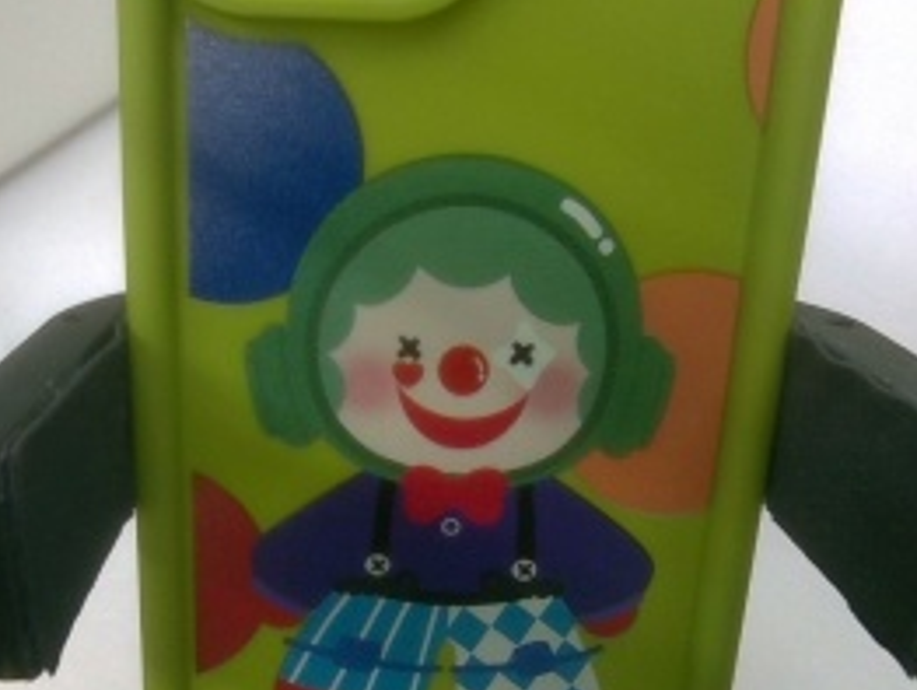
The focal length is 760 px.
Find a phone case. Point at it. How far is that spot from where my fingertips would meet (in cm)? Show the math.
Where the fingertips would meet: at (436, 324), depth ≈ 11.2 cm
Phone case: at (474, 103), depth ≈ 7.1 cm
Forward = object depth - fingertip depth = 7.1 - 11.2 = -4.1 cm
Right of the fingertips ≈ 0.0 cm
Down from the fingertips ≈ -2.3 cm
Total distance = √(forward² + right² + down²) = √((-4.1)² + 0.0² + (-2.3)²) = 4.7 cm
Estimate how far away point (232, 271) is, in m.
0.075
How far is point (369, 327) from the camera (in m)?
0.076
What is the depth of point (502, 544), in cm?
8.2
